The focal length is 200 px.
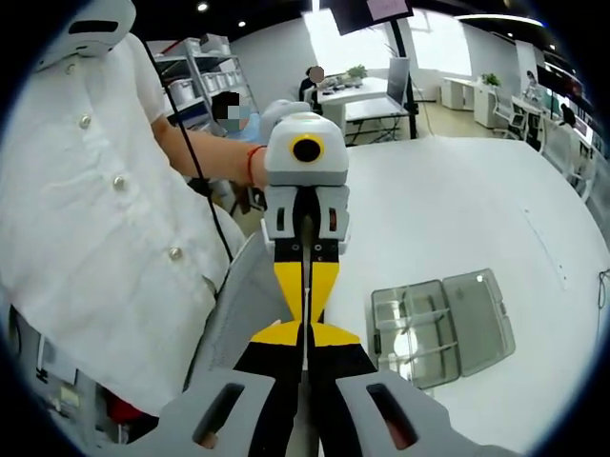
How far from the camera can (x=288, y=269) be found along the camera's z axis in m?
0.15

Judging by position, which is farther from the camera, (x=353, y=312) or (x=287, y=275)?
(x=353, y=312)

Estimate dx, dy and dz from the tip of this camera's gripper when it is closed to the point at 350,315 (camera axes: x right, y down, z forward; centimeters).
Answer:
(7.0, 7.5, 18.3)

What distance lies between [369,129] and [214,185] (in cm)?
210.2

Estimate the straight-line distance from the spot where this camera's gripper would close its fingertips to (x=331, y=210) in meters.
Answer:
0.10

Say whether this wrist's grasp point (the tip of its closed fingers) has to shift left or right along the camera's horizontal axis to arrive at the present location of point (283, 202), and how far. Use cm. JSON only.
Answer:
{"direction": "left", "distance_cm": 2.4}

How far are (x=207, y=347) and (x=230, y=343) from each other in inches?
1.38

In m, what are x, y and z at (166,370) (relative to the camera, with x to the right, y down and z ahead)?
(-0.132, 0.131, 0.123)

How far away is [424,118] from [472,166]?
123.84 inches

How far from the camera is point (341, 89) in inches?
83.57

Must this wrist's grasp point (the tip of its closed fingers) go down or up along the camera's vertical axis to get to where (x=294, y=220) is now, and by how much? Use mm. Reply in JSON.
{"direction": "up", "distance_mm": 73}

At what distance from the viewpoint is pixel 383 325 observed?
0.25 meters

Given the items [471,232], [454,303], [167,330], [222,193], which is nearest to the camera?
[167,330]

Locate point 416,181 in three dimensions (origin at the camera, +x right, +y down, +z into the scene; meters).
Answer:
(0.308, -0.145, 0.492)

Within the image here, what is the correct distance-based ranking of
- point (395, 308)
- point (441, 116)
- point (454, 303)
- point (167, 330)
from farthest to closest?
point (441, 116) → point (395, 308) → point (454, 303) → point (167, 330)

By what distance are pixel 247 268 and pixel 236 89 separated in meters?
3.03

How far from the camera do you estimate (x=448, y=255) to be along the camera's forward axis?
1.051 feet

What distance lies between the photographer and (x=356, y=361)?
67mm

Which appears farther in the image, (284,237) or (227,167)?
(227,167)

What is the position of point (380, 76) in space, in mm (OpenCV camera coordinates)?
(1586, -3316, 3098)

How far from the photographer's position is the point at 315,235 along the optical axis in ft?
0.60

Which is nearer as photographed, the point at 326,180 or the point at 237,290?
the point at 326,180

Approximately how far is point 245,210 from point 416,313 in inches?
52.30

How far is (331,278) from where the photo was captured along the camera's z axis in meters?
0.15

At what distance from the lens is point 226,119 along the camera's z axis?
3.349ft

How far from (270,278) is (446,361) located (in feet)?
0.98

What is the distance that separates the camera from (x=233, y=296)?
24.3 cm
